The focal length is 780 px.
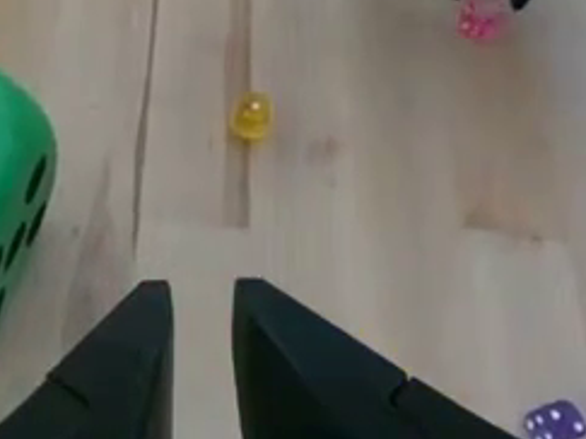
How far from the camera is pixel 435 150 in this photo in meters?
0.345

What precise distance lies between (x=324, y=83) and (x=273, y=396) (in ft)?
0.889

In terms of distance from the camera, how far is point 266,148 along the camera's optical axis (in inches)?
12.67

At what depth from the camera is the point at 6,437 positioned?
61 mm

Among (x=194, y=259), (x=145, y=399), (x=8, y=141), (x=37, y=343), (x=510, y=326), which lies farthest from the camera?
(x=510, y=326)

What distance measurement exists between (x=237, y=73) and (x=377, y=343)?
4.98 inches

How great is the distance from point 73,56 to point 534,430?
0.224m

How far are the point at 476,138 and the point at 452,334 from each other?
0.305 ft

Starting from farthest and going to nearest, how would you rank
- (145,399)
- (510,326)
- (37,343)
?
(510,326) > (37,343) > (145,399)

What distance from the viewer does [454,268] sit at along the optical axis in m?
0.320

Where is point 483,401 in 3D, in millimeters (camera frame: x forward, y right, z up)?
(296, 64, -63)

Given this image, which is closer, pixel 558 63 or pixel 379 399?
pixel 379 399

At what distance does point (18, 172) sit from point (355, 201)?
5.96 inches

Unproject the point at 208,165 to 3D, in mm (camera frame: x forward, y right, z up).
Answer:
(310, -34, 22)

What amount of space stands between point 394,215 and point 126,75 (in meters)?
0.123

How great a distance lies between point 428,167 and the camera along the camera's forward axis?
340mm

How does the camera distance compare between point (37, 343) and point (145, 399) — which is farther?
point (37, 343)

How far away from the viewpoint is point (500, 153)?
0.354 metres

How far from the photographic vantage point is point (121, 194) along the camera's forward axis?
29.3cm

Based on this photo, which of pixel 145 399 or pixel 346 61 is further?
pixel 346 61

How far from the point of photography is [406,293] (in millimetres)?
308

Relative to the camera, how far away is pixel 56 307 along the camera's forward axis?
0.264 meters

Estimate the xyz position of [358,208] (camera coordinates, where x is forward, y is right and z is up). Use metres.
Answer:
(0.320, 0.024, 0.005)
